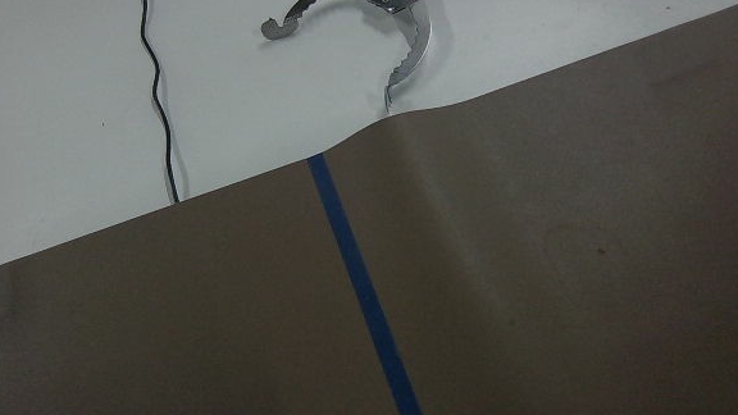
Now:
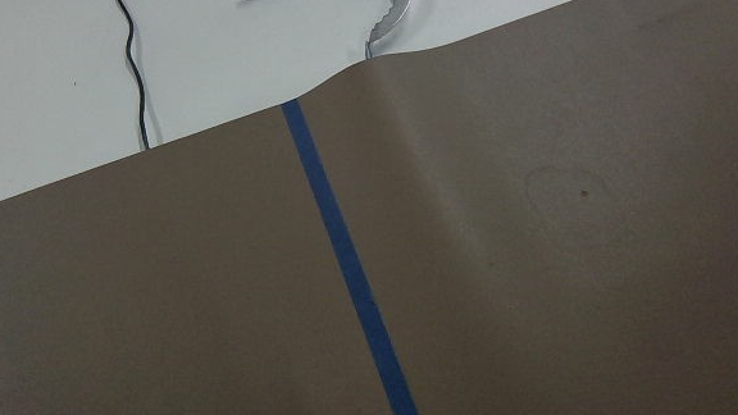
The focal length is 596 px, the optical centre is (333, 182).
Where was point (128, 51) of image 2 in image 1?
[155, 93]
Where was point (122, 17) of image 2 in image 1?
[148, 58]
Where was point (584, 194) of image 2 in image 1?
[601, 252]
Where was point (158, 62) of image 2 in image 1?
[183, 103]
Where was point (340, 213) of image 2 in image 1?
[365, 268]
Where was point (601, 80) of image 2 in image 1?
[616, 138]
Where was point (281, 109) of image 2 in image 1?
[307, 163]
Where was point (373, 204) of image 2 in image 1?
[397, 260]
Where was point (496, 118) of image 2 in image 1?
[515, 175]
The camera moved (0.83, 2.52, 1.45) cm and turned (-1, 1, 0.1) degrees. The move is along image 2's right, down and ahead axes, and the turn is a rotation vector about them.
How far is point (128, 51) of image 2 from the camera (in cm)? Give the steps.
Match in image 1: (155, 93)
Lens distortion: small
With the camera's turn undone = (155, 93) rotated by (1, -1, -0.1) degrees = (143, 82)
Disparity in y = 82 - 51 = 31 px
Pixels from centre = 82 - 182 = -100 px
Depth = (focal length * move down - pixels from centre * move ahead) / disparity = (596 * 2.52 - (-100) * 1.45) / 31 = (1501.92 - (-145)) / 31 = 1646.92 / 31 = 53.1 cm
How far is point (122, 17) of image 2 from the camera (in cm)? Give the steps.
Match in image 1: (148, 58)
Lens distortion: small
With the camera's turn undone = (148, 58) rotated by (1, -1, -0.1) degrees = (136, 47)
Disparity in y = 47 - 17 = 30 px
Pixels from centre = 47 - 182 = -135 px
Depth = (focal length * move down - pixels from centre * move ahead) / disparity = (596 * 2.52 - (-135) * 1.45) / 30 = (1501.92 - (-195.75)) / 30 = 1697.67 / 30 = 56.6 cm
